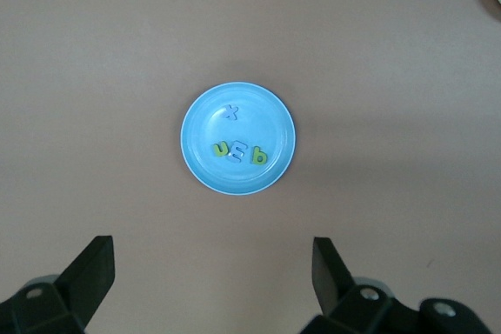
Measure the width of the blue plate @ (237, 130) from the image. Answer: 19.9 centimetres.
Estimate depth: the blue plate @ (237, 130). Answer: 60.6 centimetres.
